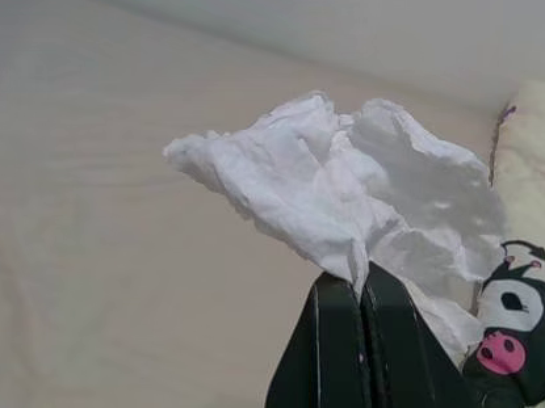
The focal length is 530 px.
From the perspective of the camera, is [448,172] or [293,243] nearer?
[293,243]

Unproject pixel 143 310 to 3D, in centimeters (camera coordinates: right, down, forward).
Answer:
(-11.8, 9.8, 50.4)

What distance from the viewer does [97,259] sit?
21.43 inches

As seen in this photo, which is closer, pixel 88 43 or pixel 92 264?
pixel 92 264

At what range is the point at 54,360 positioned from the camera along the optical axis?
1.505 feet

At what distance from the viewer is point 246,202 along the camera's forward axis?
0.355 ft

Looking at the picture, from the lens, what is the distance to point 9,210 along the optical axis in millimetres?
582

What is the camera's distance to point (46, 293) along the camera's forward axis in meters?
0.509

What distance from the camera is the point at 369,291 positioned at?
9.3 centimetres

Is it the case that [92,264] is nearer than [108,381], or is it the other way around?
[108,381]

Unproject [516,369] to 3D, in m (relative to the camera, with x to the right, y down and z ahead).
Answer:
(0.210, 0.142, 0.447)

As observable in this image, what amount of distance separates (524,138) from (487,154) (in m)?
0.056

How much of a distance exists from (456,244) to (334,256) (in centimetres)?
4.9

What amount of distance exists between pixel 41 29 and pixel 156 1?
0.208 metres

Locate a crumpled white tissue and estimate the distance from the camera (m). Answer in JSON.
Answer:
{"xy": [347, 194], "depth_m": 0.125}

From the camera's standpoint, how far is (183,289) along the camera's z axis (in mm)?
526

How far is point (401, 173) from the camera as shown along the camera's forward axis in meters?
0.134
